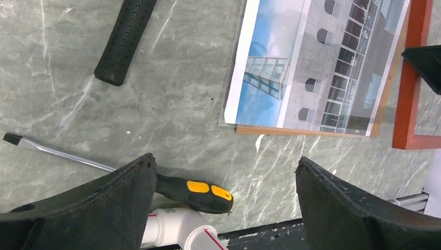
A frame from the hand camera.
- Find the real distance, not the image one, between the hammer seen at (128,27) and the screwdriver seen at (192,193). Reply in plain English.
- The estimated distance from the screwdriver seen at (192,193) to the hammer seen at (128,27) is 0.150 metres.
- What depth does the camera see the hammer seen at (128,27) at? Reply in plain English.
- In camera coordinates, the hammer seen at (128,27) has a depth of 0.201 metres.
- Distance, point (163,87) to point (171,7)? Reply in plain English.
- From point (163,87) to point (171,7) it is 0.066 metres.
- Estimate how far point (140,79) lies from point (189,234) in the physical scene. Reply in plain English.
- The estimated distance from point (140,79) to point (189,234) is 0.139 metres.
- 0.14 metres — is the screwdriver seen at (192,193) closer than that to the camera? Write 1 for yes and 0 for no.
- 0
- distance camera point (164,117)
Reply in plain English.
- Point (164,117) has a depth from the camera of 0.250 metres.
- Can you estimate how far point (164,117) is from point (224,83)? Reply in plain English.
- A straight line from point (224,83) to point (164,117) would be 0.068 metres long.
